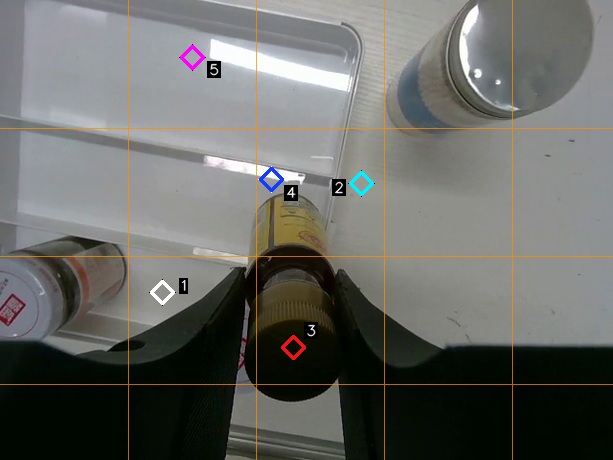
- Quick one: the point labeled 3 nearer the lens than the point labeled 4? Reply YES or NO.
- YES
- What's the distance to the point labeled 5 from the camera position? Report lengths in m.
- 0.294 metres
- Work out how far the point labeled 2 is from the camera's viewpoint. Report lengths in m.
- 0.315 metres
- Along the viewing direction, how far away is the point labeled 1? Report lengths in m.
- 0.330 metres
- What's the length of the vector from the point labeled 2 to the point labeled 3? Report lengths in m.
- 0.227 metres
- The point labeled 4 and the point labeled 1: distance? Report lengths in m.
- 0.139 metres
